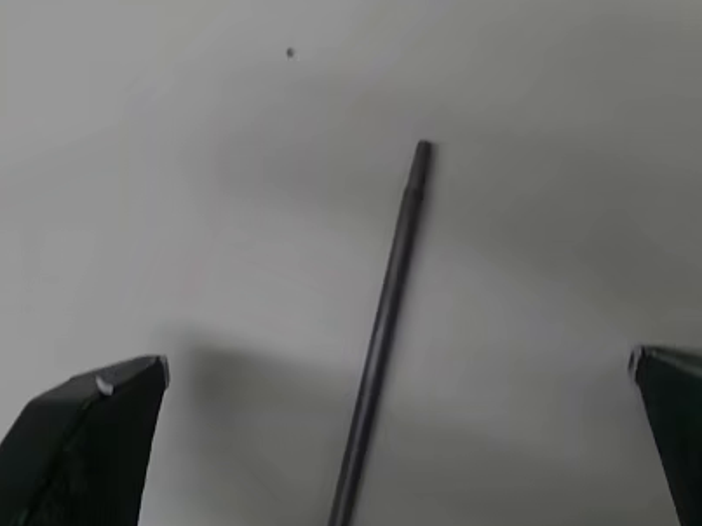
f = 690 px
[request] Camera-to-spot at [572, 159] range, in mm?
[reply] Roughly 106 mm.
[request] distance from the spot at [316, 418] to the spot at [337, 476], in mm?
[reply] Approximately 10 mm.
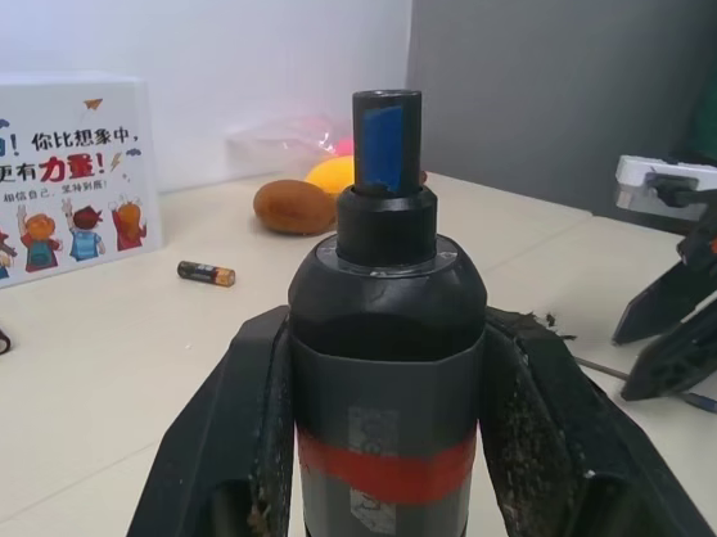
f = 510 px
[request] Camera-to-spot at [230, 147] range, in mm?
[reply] Roughly 671 mm.
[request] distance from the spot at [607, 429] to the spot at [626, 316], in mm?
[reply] Approximately 287 mm.
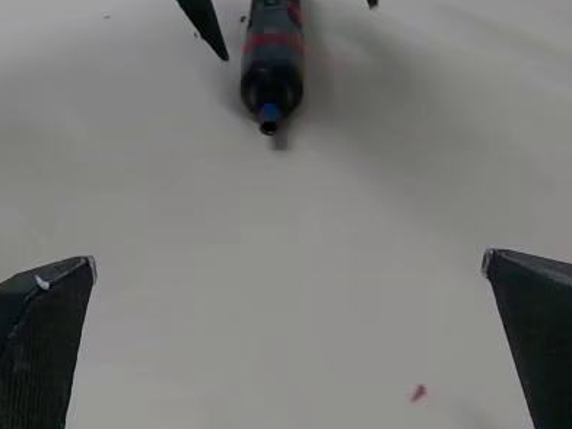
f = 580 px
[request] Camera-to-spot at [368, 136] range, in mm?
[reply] Roughly 279 mm.
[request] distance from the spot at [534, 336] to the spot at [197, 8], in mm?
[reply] Approximately 221 mm.
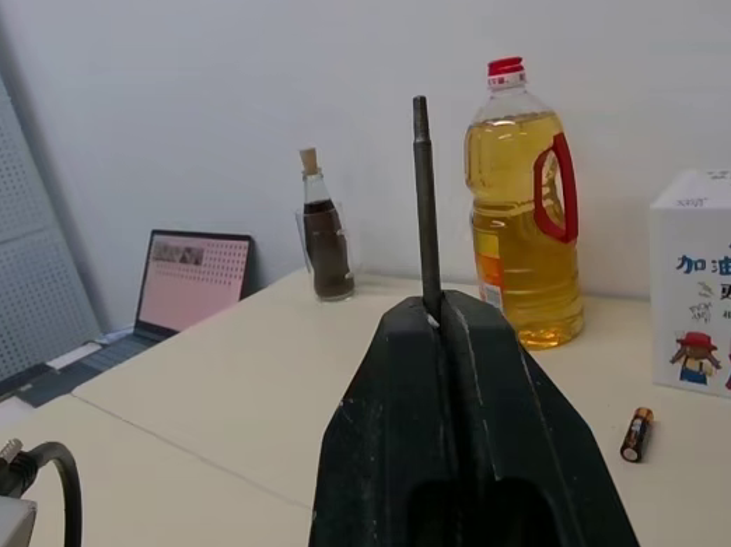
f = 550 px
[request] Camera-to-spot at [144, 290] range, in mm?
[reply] Roughly 1155 mm.
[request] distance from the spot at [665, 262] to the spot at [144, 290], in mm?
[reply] Approximately 1017 mm.
